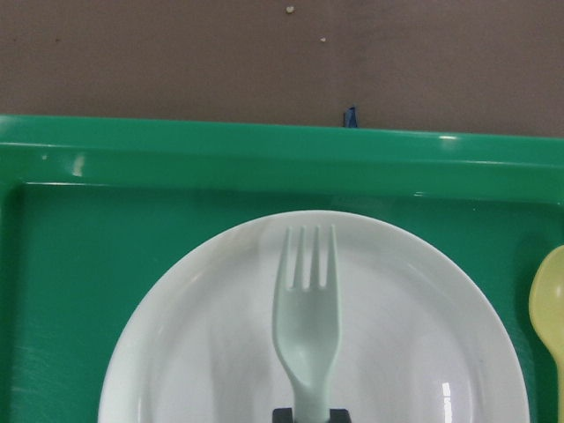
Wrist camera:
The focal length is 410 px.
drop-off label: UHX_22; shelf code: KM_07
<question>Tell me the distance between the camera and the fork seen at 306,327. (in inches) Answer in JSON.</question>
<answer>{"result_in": 7.0}</answer>
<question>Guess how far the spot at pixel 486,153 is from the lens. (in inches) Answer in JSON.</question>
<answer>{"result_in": 7.0}</answer>
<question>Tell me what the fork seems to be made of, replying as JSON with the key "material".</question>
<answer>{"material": "plastic"}</answer>
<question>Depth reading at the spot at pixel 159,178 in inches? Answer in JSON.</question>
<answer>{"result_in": 7.6}</answer>
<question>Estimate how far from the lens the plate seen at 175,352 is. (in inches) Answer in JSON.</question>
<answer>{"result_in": 7.2}</answer>
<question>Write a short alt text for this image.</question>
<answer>Pale fork above a white plate on a green tray.</answer>
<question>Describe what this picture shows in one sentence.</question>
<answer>A pale fork is held over a white plate on a green tray, with part of a yellow utensil at the right edge.</answer>
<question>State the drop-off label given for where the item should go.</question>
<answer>UHX_22</answer>
